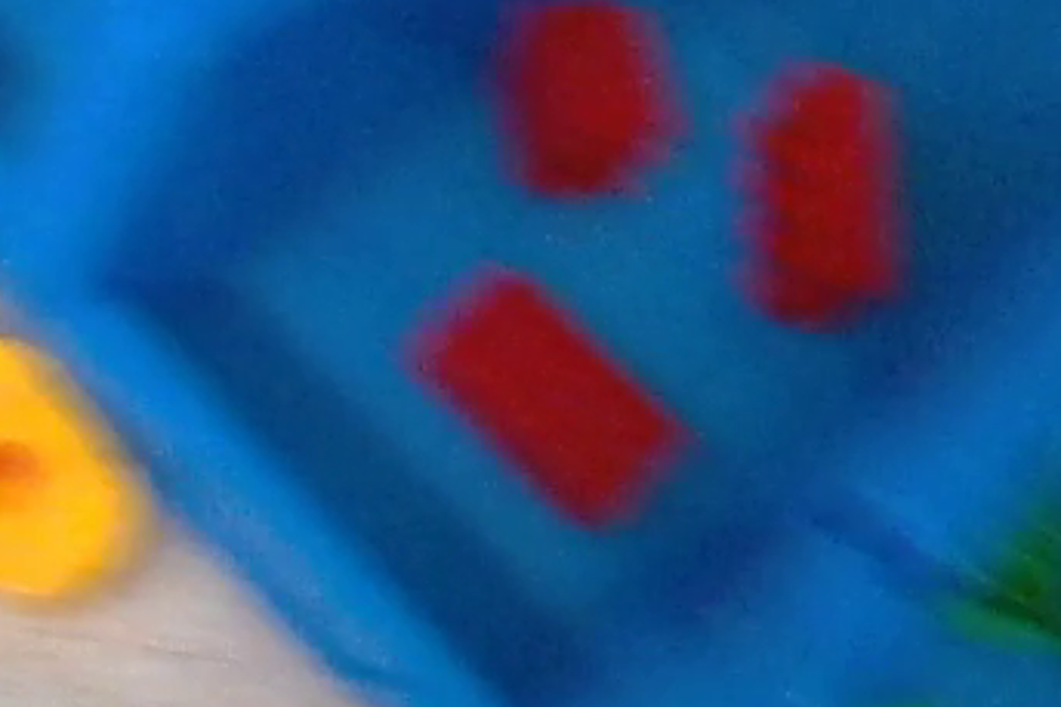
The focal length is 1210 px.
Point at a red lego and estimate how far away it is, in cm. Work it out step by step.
Location: (510, 359)
Edges: (456, 308), (645, 490)
Size in pixels = sqrt((645 - 456)^2 + (490 - 308)^2) = 262 px
Real size: about 6.5 cm
Distance from the camera = focal length * real size / size in pixels = 1210 * 6.5 / 262 = 30.0 cm
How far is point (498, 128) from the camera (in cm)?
33.7
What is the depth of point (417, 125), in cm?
32.9
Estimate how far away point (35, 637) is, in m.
0.282
